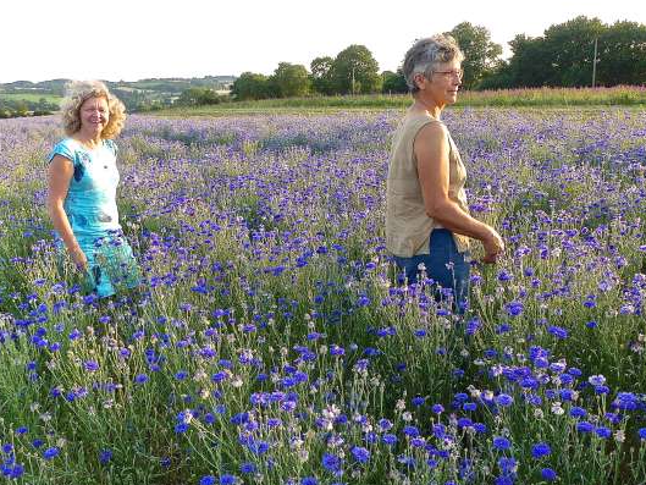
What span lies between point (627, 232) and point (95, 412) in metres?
3.89

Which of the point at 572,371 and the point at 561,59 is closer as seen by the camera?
the point at 572,371

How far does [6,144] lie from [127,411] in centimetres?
1163

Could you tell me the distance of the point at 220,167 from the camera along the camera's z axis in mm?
7802

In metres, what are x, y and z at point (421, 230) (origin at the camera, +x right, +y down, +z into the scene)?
(0.53, -0.07, 3.20)

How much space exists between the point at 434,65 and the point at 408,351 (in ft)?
4.57

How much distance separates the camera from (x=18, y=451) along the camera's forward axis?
7.55ft

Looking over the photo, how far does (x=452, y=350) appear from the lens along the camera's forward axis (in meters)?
2.82

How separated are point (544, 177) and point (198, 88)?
60.0 meters

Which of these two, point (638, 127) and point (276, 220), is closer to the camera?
point (276, 220)

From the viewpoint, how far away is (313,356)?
2.42 metres

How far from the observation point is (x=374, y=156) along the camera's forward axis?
762 cm

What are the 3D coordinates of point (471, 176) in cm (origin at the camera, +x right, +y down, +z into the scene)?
(154, -69, 623)

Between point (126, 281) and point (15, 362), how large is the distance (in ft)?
4.28

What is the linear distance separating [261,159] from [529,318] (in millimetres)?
5815

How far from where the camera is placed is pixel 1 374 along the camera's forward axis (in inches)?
99.1

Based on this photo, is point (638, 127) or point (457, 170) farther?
point (638, 127)

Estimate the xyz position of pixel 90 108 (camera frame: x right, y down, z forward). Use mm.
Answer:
(-1562, -905, 3827)

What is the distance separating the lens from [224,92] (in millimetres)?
61132

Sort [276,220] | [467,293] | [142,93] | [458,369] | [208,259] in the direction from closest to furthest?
[458,369], [467,293], [208,259], [276,220], [142,93]

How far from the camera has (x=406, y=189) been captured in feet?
10.4

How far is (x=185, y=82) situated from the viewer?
7757cm

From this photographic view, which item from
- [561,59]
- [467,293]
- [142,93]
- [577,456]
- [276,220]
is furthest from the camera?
[142,93]
